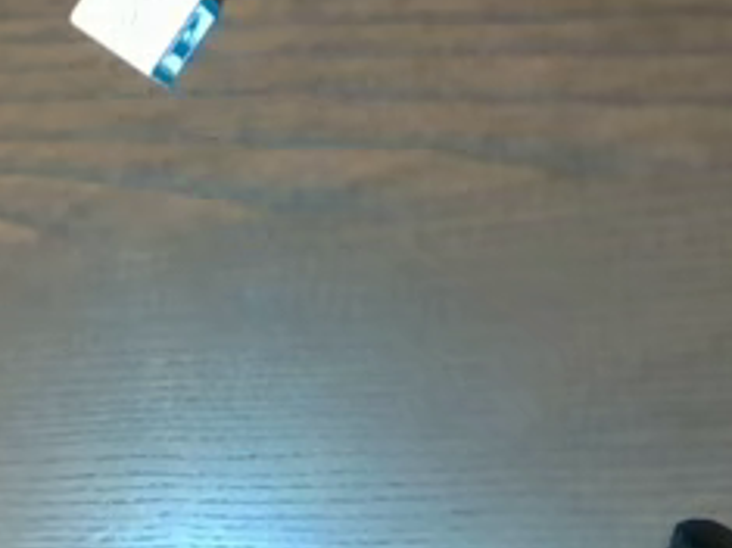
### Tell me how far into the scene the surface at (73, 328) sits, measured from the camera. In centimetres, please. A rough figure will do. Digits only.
32

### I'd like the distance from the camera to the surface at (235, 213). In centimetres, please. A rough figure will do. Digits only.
32

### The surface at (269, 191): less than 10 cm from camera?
no

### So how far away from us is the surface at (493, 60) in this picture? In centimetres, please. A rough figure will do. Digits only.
31

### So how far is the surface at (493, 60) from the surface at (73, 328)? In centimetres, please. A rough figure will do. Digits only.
16

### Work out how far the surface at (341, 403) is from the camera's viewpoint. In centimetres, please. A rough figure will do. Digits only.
32

